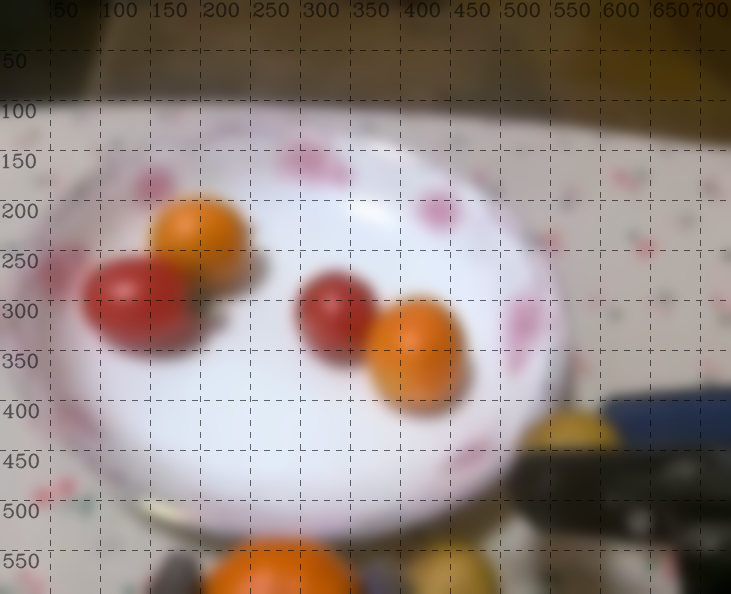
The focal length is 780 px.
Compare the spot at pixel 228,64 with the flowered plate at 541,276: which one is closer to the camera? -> flowered plate at 541,276
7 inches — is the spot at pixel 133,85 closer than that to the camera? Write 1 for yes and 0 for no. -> 0
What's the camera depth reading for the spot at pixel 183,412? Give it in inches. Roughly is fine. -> 10
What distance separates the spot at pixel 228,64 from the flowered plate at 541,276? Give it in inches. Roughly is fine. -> 10
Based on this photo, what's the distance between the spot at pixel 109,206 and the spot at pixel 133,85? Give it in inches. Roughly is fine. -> 6
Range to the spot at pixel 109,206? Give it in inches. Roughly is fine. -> 11
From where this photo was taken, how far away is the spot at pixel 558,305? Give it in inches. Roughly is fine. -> 10
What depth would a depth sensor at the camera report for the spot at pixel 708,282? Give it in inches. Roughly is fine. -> 13
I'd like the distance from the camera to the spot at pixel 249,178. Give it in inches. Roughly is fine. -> 12
